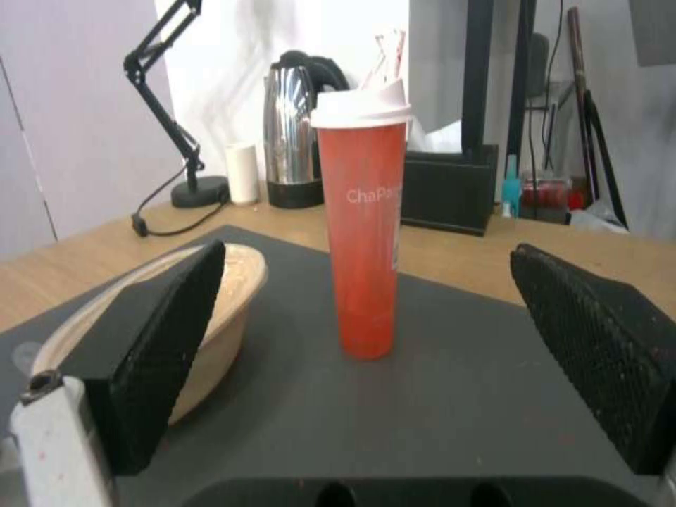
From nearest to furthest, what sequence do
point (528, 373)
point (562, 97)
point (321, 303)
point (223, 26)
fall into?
point (528, 373) → point (321, 303) → point (223, 26) → point (562, 97)

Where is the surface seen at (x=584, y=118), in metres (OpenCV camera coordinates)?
(1.517, -0.620, 2.086)

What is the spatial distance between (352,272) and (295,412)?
10.3 cm

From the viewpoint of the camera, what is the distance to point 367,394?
30.2cm

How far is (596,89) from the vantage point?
7.591 feet

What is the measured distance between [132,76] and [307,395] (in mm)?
800

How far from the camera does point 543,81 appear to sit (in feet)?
4.795

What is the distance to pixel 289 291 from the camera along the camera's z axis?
458mm

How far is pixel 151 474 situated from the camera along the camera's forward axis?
0.248 m

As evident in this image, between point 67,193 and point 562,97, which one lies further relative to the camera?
point 562,97

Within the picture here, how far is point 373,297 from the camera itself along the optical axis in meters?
0.316

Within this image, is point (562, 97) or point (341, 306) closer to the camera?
point (341, 306)

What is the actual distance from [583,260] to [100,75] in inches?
49.51

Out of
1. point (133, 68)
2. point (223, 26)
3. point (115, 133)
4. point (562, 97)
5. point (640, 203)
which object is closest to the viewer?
point (133, 68)

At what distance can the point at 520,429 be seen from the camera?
26.3cm

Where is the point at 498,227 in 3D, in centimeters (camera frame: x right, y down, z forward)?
(28.1, -3.3, 59.5)

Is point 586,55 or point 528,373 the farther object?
point 586,55

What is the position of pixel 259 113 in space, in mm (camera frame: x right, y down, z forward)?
(-219, -291, 947)

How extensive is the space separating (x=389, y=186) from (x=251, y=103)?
77.4 cm

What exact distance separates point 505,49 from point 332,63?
0.680m

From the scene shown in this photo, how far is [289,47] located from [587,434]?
80.2 cm

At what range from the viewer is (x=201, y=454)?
0.852 feet

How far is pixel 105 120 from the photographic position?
1050 mm
